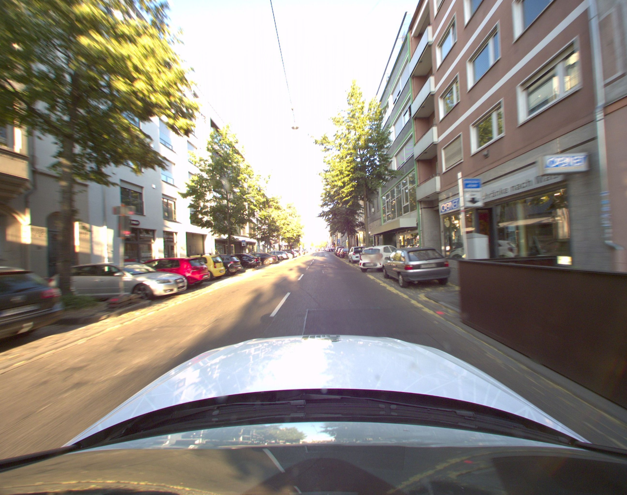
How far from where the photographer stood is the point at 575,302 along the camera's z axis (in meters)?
2.48

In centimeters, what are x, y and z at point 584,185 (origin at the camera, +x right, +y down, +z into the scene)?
(692, -154, 609)

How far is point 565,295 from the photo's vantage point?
256 centimetres

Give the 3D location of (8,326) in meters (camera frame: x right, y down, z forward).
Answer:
(-5.31, 1.36, 4.02)

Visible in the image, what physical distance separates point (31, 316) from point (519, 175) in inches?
517

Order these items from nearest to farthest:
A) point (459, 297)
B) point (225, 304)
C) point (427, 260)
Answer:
point (459, 297) → point (225, 304) → point (427, 260)

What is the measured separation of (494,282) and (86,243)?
1714cm

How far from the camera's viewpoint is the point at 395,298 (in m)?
6.85

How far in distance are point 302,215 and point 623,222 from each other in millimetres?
48882

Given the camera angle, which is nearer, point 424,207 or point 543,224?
point 543,224

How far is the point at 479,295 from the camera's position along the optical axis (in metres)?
3.99

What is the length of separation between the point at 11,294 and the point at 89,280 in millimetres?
4524

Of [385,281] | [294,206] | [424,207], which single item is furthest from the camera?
[294,206]

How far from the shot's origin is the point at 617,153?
5427 mm

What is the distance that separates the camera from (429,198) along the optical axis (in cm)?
1525

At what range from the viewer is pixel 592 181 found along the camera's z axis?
5.91 metres

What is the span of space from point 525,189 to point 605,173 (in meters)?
2.04

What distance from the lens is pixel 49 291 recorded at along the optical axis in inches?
187

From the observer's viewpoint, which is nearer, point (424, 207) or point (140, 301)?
point (140, 301)

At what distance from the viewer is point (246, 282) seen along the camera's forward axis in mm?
12191

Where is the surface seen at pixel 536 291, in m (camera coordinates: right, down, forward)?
(2.71, 0.56, 2.91)

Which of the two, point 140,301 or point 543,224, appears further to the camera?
point 543,224

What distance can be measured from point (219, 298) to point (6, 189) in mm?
9247
